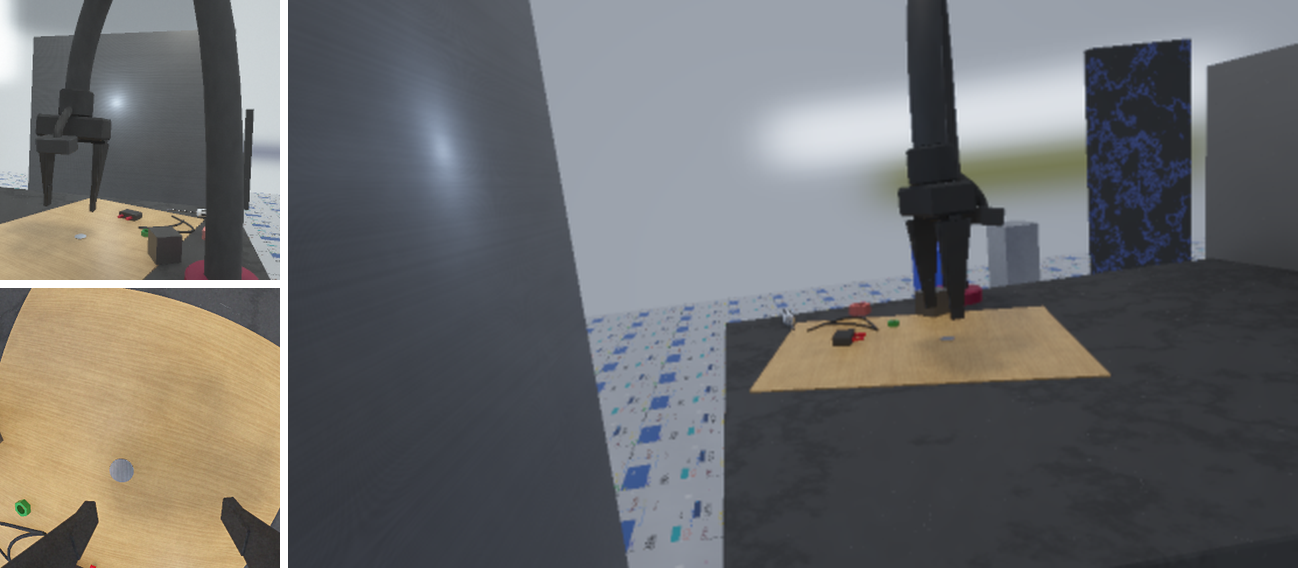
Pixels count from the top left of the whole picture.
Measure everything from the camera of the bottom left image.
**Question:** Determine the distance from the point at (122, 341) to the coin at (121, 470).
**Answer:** 107 mm

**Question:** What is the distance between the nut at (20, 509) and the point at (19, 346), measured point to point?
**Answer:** 167 mm

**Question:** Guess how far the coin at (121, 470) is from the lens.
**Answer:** 154 mm

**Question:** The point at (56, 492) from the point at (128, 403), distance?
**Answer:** 107 mm

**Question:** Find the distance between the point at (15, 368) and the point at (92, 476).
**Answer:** 131 mm

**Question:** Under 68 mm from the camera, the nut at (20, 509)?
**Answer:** no

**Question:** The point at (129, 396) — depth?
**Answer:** 151 mm

